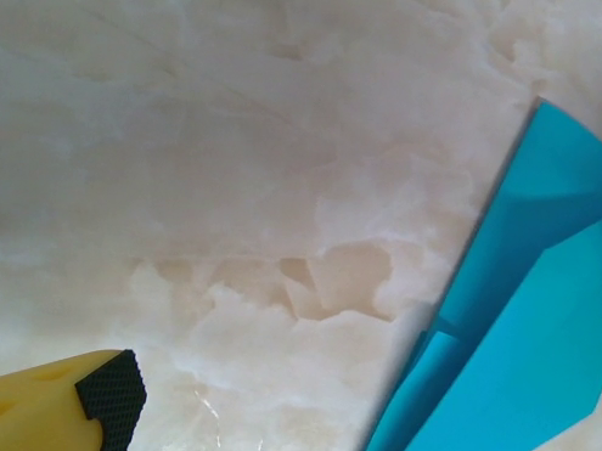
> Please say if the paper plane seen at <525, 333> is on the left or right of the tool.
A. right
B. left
A.
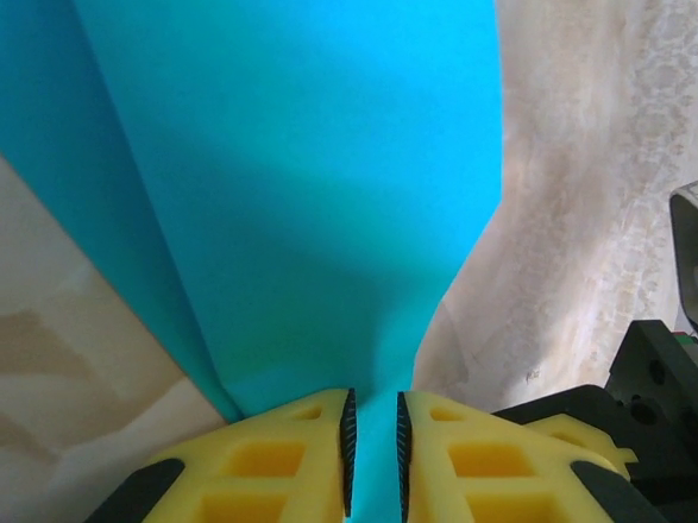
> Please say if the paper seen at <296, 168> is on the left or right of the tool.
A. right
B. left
B.
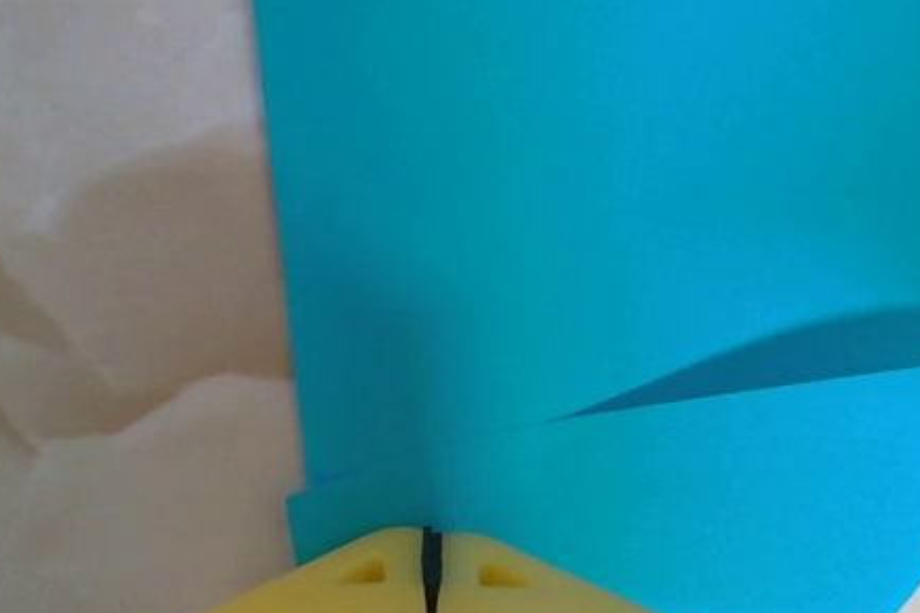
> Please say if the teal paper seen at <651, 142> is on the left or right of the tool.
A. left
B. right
B.
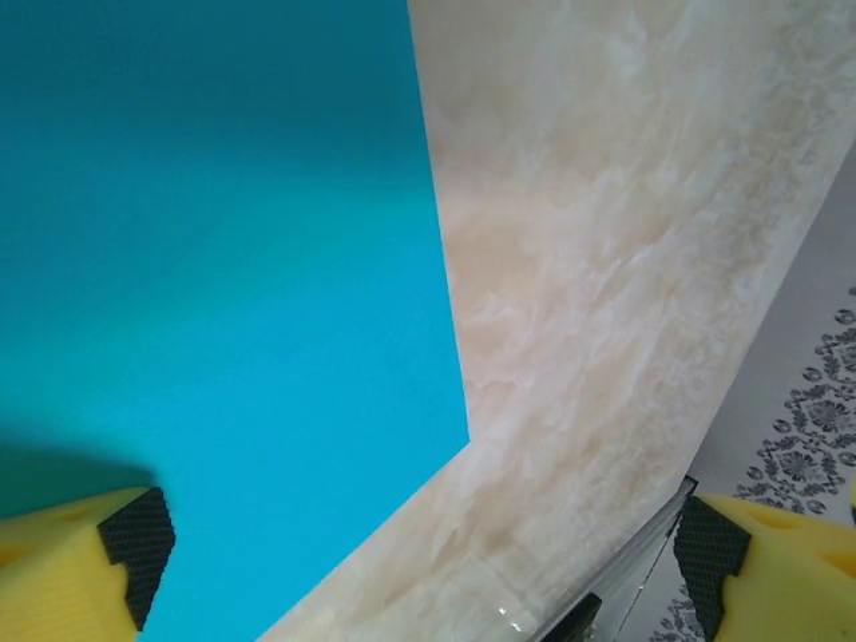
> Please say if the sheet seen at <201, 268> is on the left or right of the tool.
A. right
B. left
B.
